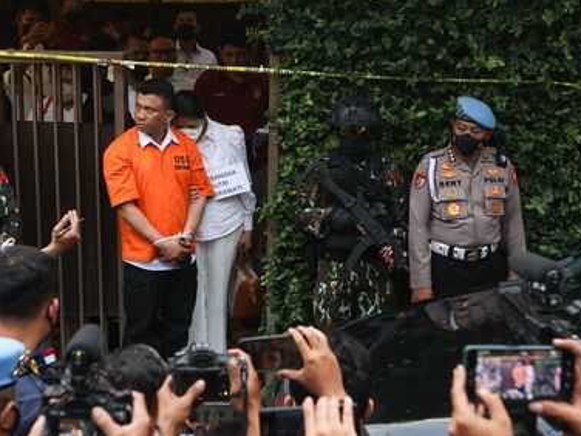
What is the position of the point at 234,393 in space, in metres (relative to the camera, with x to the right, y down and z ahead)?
(-0.15, 0.47, 3.14)

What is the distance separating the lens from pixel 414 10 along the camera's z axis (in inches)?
272

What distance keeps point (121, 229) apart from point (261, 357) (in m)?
3.37

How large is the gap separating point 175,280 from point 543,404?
444 centimetres

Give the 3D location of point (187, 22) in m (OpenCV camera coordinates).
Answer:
(-0.78, -1.47, 8.95)

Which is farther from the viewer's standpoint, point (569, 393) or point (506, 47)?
point (506, 47)

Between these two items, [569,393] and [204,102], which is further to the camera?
[204,102]

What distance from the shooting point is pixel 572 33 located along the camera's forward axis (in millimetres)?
6879

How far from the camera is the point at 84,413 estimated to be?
2.68 m

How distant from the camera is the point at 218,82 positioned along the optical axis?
7.99 meters

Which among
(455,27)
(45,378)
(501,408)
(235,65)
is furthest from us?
(235,65)

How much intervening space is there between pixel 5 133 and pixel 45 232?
0.65m

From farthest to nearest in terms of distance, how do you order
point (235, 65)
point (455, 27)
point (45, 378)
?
point (235, 65) > point (455, 27) > point (45, 378)

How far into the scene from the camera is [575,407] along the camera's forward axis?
2470 millimetres

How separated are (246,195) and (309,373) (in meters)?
4.11

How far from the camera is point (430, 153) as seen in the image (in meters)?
6.77

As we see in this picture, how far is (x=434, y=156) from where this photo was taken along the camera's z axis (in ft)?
22.1

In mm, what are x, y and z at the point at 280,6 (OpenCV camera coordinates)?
(-63, -1233, 7006)

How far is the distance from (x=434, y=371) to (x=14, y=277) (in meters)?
1.84

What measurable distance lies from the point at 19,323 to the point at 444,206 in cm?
324

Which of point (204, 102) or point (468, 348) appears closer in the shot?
point (468, 348)

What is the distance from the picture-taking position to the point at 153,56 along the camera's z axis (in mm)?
8054

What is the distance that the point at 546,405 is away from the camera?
96.8 inches
